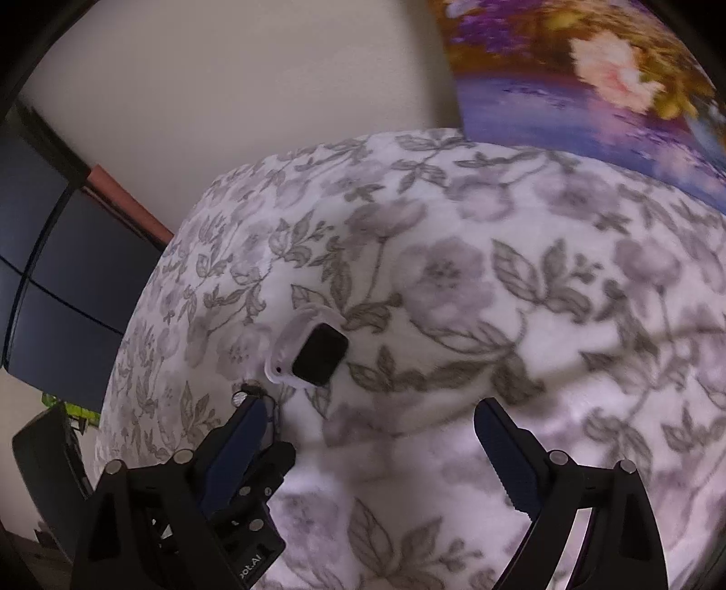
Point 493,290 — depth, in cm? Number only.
15.6
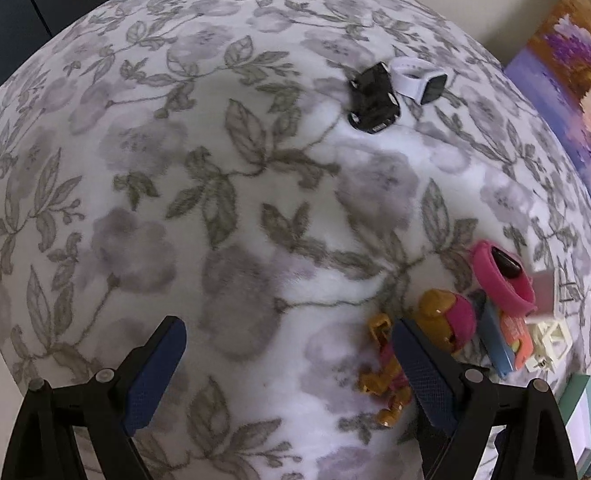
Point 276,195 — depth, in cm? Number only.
16.1
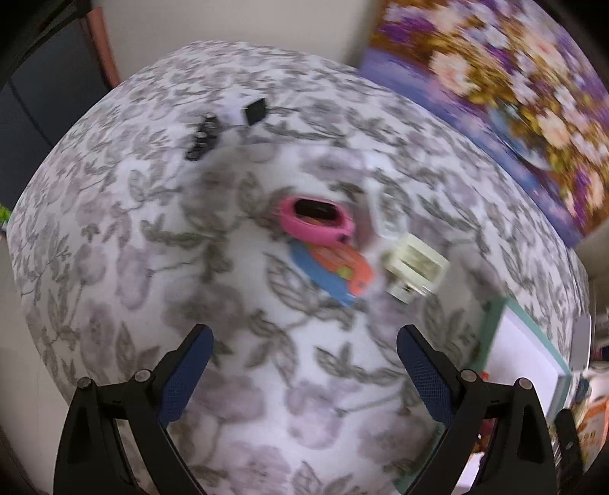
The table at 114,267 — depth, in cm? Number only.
18.1
